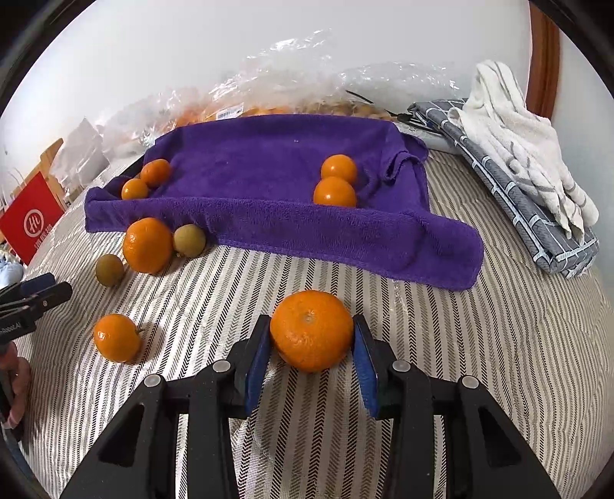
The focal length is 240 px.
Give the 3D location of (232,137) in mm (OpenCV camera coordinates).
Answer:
(-113, -176, 290)

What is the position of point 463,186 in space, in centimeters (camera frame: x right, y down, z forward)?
(17.6, -8.7, 22.4)

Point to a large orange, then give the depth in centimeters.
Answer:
(312,330), 9.9 centimeters

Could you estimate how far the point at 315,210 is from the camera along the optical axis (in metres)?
0.135

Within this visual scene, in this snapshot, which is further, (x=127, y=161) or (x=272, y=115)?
(x=127, y=161)

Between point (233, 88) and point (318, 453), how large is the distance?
1.618 feet

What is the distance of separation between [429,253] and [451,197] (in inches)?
4.70

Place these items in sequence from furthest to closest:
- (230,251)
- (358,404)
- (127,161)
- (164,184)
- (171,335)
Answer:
1. (127,161)
2. (164,184)
3. (230,251)
4. (171,335)
5. (358,404)

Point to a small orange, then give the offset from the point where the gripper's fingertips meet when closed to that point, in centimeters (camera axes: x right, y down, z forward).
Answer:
(116, 338), offset (-11.3, 0.8, -3.4)

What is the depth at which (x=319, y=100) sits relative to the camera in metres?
0.315

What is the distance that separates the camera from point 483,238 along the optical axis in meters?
0.168

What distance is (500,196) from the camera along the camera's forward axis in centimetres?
17.9

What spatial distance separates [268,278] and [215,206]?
60 mm

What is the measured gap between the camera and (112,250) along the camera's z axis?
17.7cm

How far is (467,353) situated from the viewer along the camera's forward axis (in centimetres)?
10.8

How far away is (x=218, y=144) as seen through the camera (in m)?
0.290

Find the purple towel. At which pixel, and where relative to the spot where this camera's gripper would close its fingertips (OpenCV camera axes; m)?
(265,184), offset (-0.045, -0.109, 0.084)

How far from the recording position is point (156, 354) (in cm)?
11.4

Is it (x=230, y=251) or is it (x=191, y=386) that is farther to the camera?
(x=230, y=251)

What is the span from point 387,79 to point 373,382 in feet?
1.230
